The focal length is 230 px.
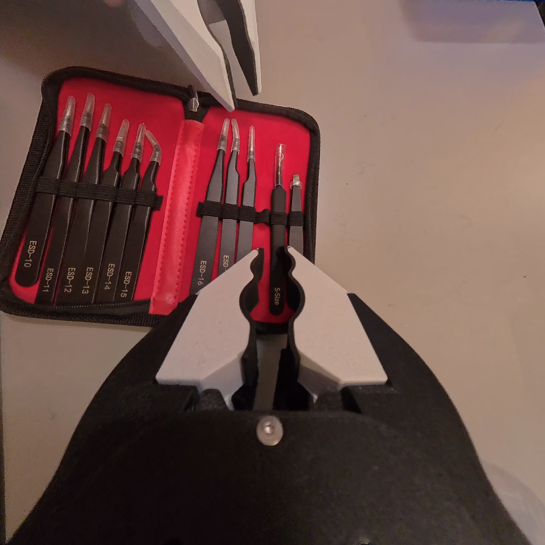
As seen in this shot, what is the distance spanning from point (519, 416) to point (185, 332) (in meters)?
0.247

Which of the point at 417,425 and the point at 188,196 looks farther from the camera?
the point at 188,196

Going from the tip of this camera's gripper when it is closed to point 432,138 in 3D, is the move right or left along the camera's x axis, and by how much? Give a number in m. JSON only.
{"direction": "right", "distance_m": 0.139}

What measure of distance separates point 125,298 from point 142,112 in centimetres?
12.7

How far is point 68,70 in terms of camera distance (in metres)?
0.150

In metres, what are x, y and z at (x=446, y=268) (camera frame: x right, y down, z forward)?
(0.138, -0.003, 0.181)

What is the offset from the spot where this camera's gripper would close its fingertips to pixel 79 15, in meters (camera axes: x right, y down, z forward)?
(-0.142, -0.174, 0.015)

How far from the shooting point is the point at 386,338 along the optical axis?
0.249 ft

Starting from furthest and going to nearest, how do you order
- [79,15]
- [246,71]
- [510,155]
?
[510,155] → [79,15] → [246,71]

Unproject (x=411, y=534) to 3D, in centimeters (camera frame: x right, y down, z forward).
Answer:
(2.3, 4.3, 3.7)

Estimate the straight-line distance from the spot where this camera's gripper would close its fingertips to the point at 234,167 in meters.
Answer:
0.064

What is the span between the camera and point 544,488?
0.533 feet

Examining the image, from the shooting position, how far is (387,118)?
195 mm

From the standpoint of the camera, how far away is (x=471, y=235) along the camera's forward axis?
189 millimetres

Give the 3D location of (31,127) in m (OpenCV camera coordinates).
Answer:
(-0.159, -0.096, 0.150)

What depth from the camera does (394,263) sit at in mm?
175

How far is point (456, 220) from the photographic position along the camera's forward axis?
18.9cm

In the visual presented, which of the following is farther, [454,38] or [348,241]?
[454,38]

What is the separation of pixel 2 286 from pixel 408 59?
349mm

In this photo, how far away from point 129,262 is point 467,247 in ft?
0.825

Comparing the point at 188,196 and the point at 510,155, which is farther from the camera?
the point at 510,155

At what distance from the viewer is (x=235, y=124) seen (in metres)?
0.163

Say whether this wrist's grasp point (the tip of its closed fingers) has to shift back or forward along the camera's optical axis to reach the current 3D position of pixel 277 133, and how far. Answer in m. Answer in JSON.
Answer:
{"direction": "forward", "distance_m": 0.019}

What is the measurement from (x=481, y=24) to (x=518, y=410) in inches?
14.09

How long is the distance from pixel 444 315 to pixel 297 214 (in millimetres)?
136

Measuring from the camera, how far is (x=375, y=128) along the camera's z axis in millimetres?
192

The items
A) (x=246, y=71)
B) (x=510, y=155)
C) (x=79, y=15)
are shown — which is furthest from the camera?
(x=510, y=155)
